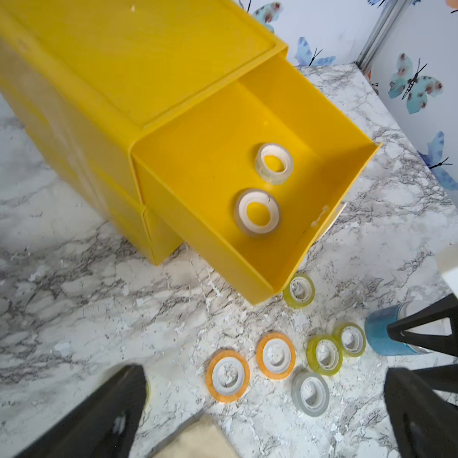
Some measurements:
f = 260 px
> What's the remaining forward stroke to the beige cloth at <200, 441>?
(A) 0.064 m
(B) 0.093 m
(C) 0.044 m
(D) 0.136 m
(B)
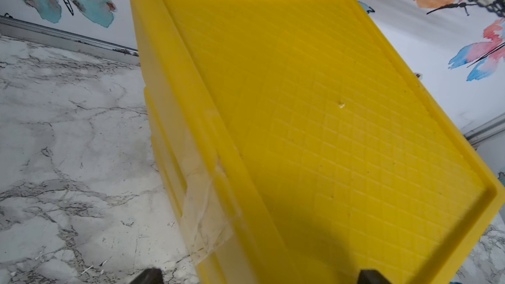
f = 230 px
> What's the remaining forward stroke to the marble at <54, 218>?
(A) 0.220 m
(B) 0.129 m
(B)
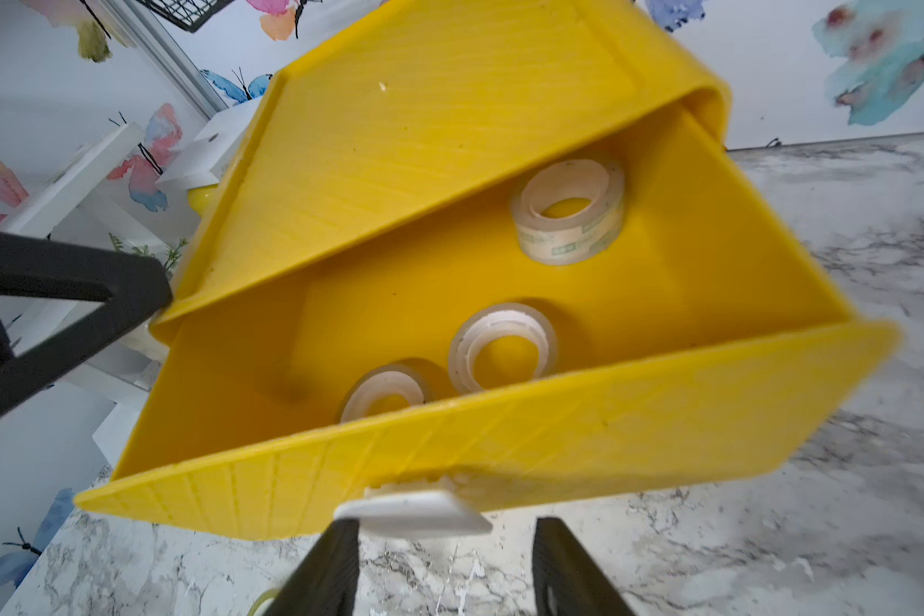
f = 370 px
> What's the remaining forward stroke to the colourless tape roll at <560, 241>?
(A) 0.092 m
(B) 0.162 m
(A)
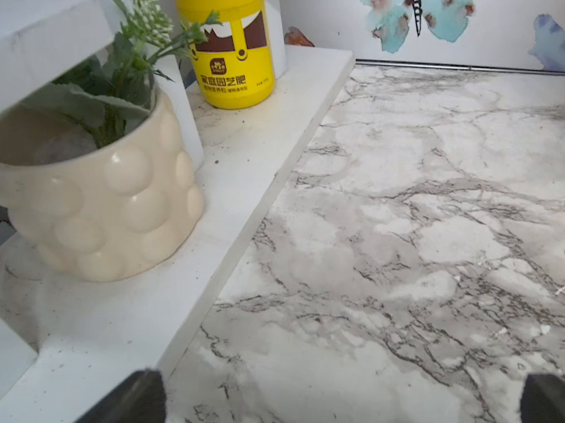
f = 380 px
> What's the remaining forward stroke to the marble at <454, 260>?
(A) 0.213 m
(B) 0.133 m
(B)
